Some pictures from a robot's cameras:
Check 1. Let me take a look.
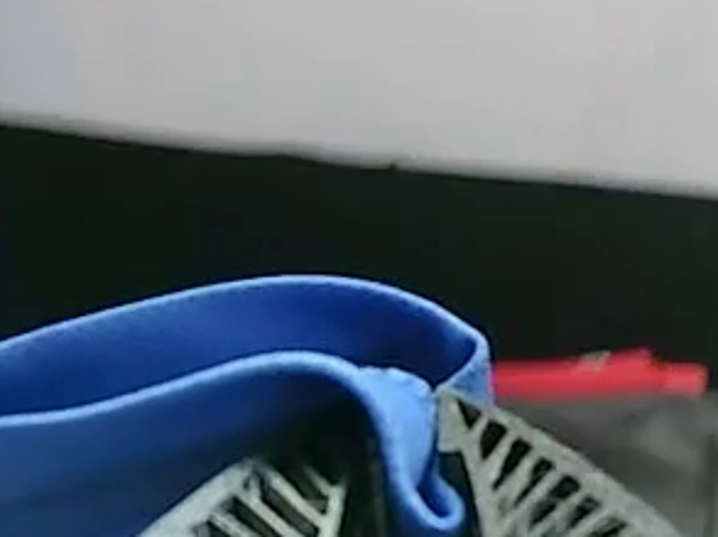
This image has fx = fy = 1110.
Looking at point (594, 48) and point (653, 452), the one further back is point (594, 48).
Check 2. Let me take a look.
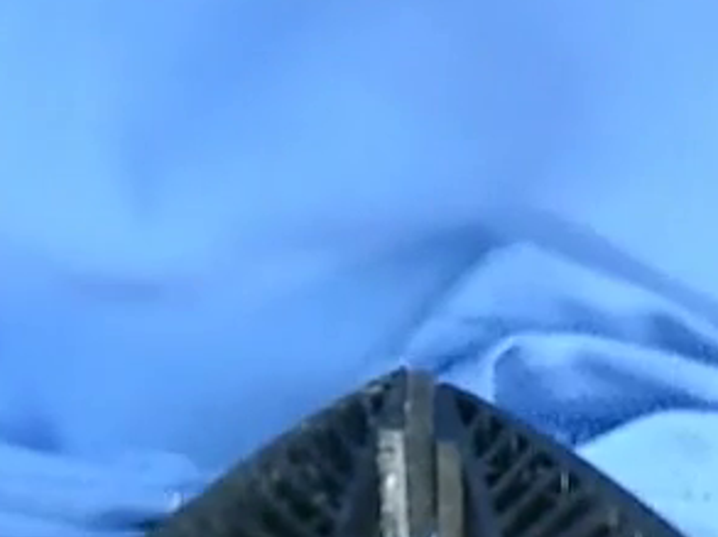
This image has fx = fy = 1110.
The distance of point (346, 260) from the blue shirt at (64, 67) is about four centimetres.
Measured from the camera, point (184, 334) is fifteen centimetres away.
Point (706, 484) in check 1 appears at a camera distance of forty-three centimetres.
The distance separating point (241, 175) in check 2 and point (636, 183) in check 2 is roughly five centimetres.
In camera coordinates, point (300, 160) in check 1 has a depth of fifty-two centimetres.
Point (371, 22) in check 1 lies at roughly forty-nine centimetres from the camera.
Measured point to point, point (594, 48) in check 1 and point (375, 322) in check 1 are thirty-nine centimetres apart.
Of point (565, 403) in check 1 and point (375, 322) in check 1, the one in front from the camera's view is point (375, 322) in check 1.
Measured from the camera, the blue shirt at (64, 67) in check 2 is fifteen centimetres away.
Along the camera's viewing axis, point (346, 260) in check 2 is fifteen centimetres out.
